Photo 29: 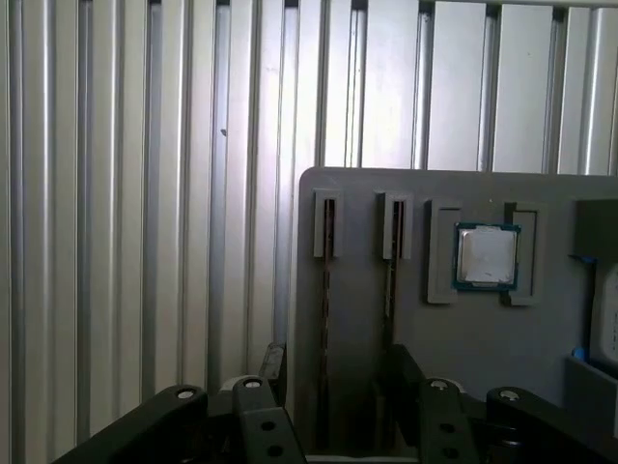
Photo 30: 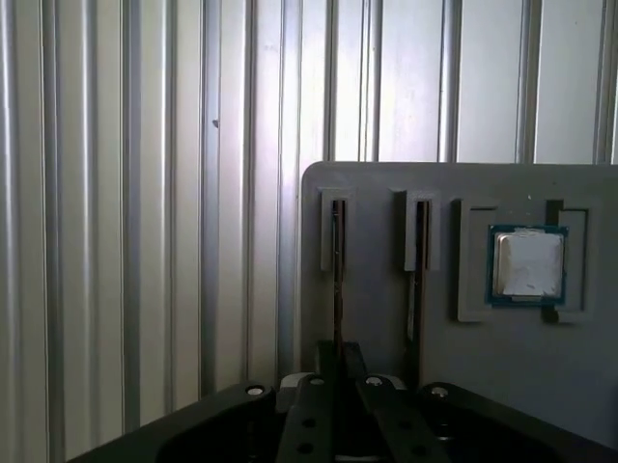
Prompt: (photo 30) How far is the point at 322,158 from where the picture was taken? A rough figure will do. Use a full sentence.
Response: The distance between the lens and the point at 322,158 is 19 centimeters.

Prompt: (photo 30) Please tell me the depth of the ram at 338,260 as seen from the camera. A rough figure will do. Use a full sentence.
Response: The distance between the camera and the ram at 338,260 comes out to 17 centimeters.

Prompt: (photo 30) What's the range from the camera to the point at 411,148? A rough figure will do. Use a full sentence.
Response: Looking through the camera, the point at 411,148 is about 19 centimeters away.

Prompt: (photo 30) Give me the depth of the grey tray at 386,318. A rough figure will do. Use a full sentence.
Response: The estimated depth of the grey tray at 386,318 from the camera is 19 centimeters.

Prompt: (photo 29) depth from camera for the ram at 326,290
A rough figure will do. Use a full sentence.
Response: Seen from the camera, the ram at 326,290 lies at a depth of 22 centimeters.

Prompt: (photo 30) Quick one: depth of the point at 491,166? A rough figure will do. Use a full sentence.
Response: The point at 491,166 appears at a camera distance of 18 centimeters.

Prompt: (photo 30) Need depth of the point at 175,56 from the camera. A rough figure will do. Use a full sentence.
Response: The camera is separated from the point at 175,56 by 19 centimeters.

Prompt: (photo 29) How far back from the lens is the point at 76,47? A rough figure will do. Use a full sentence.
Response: The estimated depth of the point at 76,47 from the camera is 22 centimeters.

